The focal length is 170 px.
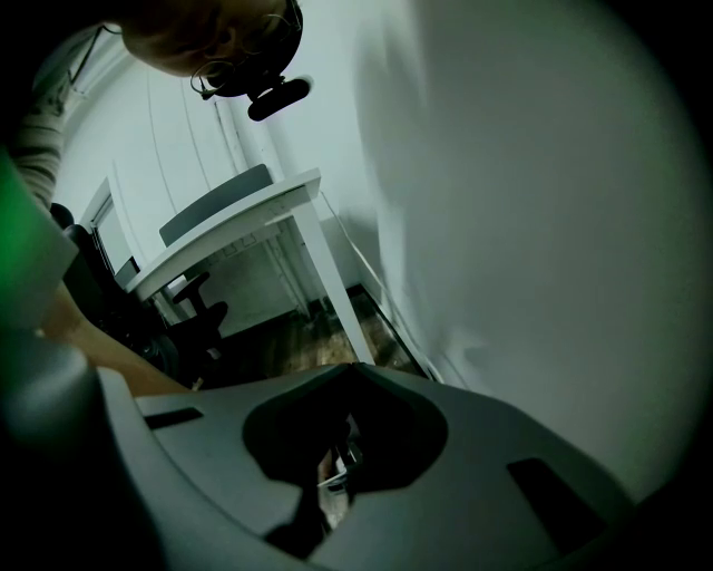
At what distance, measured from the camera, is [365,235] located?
2.165 ft

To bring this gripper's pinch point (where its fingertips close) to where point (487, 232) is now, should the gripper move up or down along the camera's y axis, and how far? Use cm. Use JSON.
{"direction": "up", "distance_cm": 11.3}

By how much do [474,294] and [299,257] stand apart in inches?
39.87

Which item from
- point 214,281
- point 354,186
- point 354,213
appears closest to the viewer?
point 354,186

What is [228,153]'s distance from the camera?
25.97 inches

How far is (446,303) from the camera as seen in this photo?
312mm

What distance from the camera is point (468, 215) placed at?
185 millimetres

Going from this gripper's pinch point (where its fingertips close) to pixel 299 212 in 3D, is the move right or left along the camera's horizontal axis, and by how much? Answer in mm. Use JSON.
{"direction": "left", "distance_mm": 124}

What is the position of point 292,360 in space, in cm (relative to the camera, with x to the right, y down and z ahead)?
(-37.0, 45.5, 89.6)

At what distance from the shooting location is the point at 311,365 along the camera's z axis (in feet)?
2.73

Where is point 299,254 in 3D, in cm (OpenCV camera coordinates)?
(-36.7, -17.9, 104.9)

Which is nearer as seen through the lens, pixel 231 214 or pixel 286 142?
pixel 231 214

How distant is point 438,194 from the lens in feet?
0.72

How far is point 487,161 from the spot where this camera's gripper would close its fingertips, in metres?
0.23

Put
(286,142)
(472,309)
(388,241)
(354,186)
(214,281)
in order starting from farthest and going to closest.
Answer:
(214,281), (286,142), (354,186), (388,241), (472,309)

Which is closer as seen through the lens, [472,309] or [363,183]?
[472,309]

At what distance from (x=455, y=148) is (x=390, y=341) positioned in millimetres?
810

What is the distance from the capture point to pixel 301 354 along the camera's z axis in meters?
0.93

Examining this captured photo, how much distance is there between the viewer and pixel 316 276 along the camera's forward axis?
3.397 feet

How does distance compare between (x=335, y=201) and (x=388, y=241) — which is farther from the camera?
(x=335, y=201)

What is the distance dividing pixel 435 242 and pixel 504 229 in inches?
5.27

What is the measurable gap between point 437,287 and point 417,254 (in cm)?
8.2

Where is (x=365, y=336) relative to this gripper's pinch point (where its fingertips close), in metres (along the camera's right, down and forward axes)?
(0.062, 0.243, 0.797)

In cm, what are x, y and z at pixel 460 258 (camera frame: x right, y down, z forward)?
(15.9, -3.7, 23.1)

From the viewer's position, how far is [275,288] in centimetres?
109.7

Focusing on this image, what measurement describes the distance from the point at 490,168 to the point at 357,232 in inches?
26.73

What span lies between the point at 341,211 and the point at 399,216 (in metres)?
0.66
